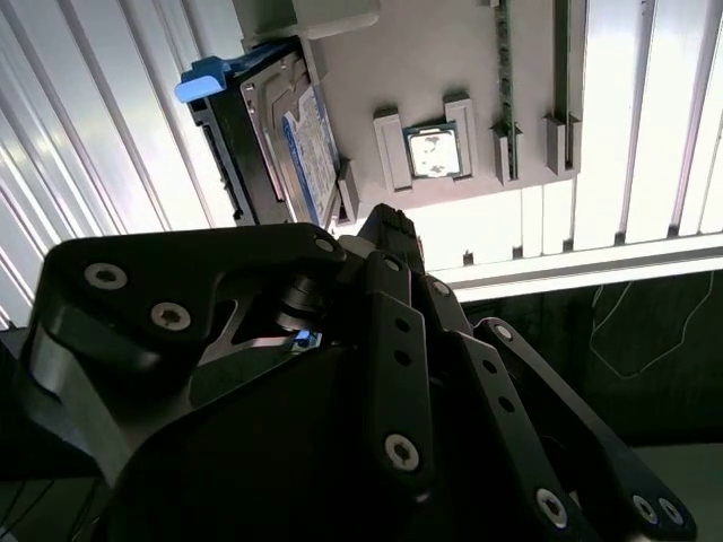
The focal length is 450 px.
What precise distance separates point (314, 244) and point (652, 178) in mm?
320

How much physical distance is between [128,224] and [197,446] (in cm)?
35.6

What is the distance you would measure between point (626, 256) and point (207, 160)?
342 mm

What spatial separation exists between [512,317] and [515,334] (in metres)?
1.365

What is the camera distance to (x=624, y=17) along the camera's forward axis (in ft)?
0.903

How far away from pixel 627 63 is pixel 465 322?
0.269 m

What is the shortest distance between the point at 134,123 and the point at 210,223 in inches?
3.56

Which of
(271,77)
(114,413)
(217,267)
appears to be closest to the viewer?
(114,413)

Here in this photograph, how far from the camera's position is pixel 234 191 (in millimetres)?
181

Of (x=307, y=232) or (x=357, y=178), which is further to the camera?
(x=357, y=178)

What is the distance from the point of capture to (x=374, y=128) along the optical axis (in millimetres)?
310

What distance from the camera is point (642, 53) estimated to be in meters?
0.285

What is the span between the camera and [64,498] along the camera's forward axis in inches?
65.83

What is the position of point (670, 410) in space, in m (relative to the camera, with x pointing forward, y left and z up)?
(1.623, -1.141, -0.520)

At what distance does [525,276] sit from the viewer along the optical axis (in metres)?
0.378

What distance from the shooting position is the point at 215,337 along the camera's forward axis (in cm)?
9.4

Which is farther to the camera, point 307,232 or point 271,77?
point 271,77

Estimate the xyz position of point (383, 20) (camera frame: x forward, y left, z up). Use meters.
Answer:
(0.275, -0.014, 0.154)

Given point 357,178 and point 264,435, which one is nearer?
point 264,435

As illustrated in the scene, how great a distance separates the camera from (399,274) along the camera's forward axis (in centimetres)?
12.1

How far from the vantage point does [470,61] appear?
0.286 metres

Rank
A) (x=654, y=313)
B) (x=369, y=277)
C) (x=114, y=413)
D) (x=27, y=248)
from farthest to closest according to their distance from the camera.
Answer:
(x=654, y=313) → (x=27, y=248) → (x=369, y=277) → (x=114, y=413)

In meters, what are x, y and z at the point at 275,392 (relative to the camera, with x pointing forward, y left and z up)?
(0.075, 0.014, -0.021)
